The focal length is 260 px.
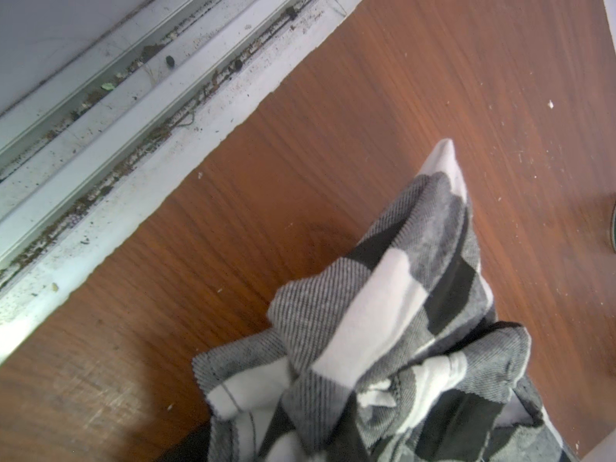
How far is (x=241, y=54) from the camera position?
0.127 meters

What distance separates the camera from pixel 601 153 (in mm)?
284

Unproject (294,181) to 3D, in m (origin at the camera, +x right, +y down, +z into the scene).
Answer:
(-0.007, -0.024, 0.136)

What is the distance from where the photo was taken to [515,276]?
0.232 meters

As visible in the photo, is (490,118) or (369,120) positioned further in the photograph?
(490,118)

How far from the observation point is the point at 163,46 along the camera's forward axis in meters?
0.115

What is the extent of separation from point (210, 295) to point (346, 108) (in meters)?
0.118

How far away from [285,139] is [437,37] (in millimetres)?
133

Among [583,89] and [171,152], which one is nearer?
[171,152]

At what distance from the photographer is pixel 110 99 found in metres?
0.107

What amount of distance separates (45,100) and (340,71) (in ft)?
0.433

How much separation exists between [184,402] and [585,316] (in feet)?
1.362

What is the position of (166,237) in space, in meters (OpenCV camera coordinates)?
(-0.062, 0.003, 0.113)

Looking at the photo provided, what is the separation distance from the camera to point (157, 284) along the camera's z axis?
0.113 m

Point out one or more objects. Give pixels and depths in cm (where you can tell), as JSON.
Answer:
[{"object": "shirt", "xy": [379, 320]}, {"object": "metal rail", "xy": [39, 280], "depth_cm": 9.7}]

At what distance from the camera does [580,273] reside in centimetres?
28.4

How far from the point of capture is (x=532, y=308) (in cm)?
24.7

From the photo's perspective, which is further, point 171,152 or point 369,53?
point 369,53
